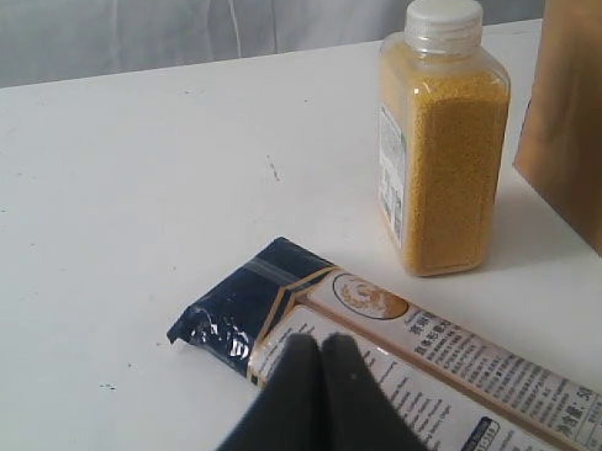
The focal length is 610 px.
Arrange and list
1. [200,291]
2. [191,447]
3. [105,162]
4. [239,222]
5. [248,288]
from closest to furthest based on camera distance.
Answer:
[191,447], [248,288], [200,291], [239,222], [105,162]

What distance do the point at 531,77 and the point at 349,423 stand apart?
0.583 meters

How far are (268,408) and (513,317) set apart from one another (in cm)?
28.7

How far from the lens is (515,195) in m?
0.443

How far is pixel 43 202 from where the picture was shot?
0.475 m

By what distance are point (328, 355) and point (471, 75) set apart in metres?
0.235

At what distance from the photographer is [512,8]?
76.6 cm

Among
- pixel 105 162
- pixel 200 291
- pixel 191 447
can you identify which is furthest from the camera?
pixel 105 162

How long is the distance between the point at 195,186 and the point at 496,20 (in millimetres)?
500

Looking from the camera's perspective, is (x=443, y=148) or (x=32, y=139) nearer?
(x=443, y=148)

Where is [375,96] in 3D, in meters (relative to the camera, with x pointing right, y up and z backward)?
(0.073, 0.127, -0.593)

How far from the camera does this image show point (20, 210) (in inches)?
18.47

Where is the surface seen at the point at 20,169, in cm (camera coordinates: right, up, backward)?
(-23.7, 4.8, -52.1)

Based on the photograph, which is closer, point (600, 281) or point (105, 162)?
point (600, 281)

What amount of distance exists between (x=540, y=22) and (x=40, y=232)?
597mm

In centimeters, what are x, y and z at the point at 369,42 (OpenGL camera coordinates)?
(8.7, 23.3, -77.0)

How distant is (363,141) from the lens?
52.0cm

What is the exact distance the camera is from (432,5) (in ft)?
1.016

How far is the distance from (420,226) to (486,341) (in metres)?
0.078

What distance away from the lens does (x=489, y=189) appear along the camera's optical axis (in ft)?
1.099

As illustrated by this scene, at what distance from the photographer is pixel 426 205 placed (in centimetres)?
33.7

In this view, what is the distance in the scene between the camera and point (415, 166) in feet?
1.063

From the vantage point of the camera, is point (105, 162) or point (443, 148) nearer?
point (443, 148)
